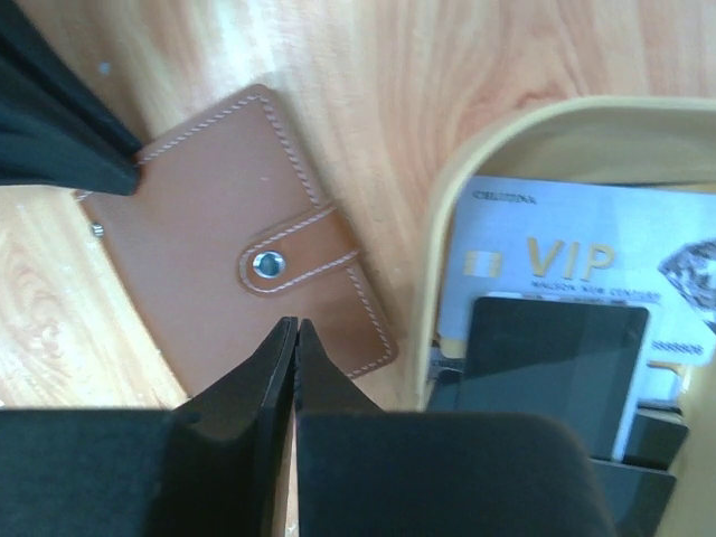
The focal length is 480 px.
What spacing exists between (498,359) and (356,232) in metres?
0.06

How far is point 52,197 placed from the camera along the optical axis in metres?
0.17

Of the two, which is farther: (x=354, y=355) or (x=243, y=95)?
(x=354, y=355)

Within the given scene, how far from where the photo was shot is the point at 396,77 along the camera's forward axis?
6.11 inches

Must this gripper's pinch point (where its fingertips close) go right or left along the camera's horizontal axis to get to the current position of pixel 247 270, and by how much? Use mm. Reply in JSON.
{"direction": "left", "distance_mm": 20}

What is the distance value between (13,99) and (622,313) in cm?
18.4

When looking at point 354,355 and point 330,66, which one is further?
point 354,355

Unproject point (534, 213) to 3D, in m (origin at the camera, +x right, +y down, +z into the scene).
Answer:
(0.053, -0.017, 0.152)

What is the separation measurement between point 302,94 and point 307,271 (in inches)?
2.35

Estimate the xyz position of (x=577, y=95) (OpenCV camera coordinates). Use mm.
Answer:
(68, -54, 155)

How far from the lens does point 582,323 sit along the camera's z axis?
159mm

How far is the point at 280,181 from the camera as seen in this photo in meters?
0.16

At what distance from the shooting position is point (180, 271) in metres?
0.17

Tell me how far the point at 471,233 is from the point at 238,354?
0.10 m

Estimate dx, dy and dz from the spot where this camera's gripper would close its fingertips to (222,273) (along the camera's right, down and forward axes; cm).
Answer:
(-3.0, -1.7, 2.2)

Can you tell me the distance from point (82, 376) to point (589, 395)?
0.20 m

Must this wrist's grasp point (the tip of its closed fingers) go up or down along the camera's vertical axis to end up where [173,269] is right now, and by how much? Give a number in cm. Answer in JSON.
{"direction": "up", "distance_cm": 1.8}

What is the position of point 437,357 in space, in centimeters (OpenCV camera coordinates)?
(2.7, 3.0, 16.6)

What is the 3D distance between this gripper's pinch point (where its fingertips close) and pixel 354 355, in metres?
0.04

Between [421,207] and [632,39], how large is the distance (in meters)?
0.08

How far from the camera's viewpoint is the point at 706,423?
16.8 cm

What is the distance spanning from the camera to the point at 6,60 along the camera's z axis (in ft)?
0.39

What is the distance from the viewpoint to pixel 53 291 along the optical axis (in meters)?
0.18

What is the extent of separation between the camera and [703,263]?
0.507 feet
